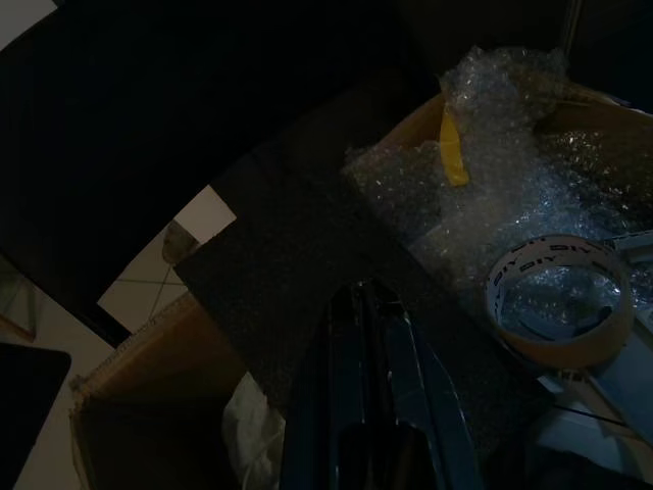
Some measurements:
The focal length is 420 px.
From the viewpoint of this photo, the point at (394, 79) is 17 inches away.
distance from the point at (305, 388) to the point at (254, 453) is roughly 14 inches
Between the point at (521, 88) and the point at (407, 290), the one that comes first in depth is the point at (407, 290).
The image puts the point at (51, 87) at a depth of 13 inches.
